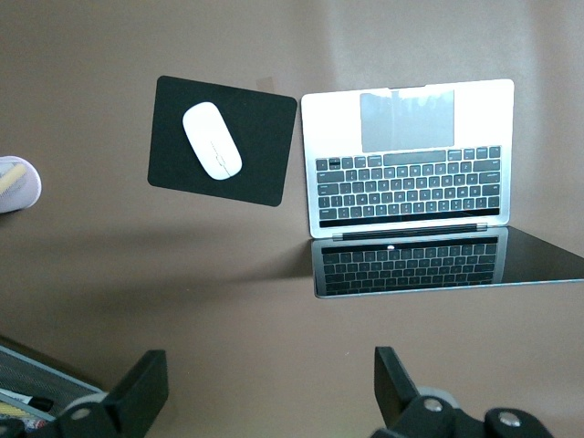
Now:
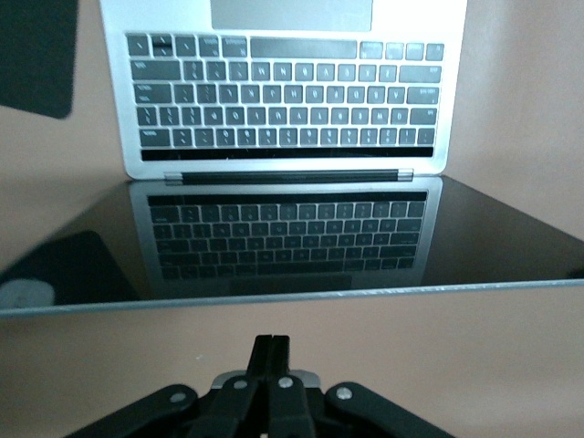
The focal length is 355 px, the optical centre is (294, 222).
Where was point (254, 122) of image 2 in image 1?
[385, 201]
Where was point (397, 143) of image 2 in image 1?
[475, 207]
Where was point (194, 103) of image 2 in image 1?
[351, 193]
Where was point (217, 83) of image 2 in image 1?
[364, 181]
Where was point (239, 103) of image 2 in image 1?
[377, 191]
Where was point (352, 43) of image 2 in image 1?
[443, 152]
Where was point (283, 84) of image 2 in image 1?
[402, 178]
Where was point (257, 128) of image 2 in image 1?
[387, 204]
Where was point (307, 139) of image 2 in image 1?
[418, 209]
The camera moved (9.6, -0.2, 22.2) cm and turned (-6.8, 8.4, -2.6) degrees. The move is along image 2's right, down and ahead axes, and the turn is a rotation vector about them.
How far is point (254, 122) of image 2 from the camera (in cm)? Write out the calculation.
In image 1: (385, 201)
Lens distortion: small
With the camera's turn undone = (385, 201) rotated by (6.8, -8.4, 2.6) degrees = (334, 162)
Shift in x = 334 - 254 = 80 px
Pixels from centre = 334 - 294 = 40 px
Depth = (focal length * move right - pixels from centre * move ahead) / shift = (355 * 9.6 - 40 * 22.2) / 80 = (3408 - 888) / 80 = 2520 / 80 = 31.5 cm
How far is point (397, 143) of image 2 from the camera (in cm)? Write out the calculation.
In image 1: (475, 207)
Lens distortion: small
With the camera's turn undone = (475, 207) rotated by (6.8, -8.4, 2.6) degrees = (416, 173)
Shift in y = 173 - 143 = 30 px
Pixels from centre = 173 - 222 = -49 px
Depth = (focal length * move down - pixels from centre * move ahead) / shift = (355 * (-0.2) - (-49) * 22.2) / 30 = (-71 - (-1087.8)) / 30 = 1016.8 / 30 = 33.9 cm
